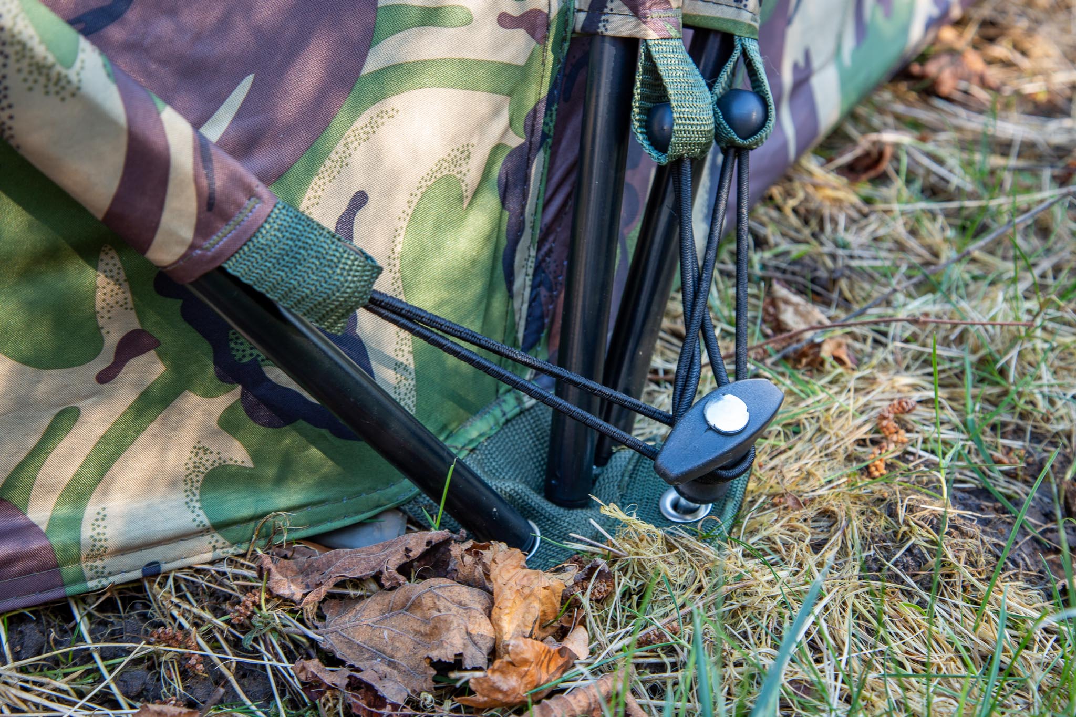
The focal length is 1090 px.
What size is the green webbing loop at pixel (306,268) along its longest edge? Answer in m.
0.050 meters.
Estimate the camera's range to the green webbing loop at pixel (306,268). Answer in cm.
39.9 centimeters.
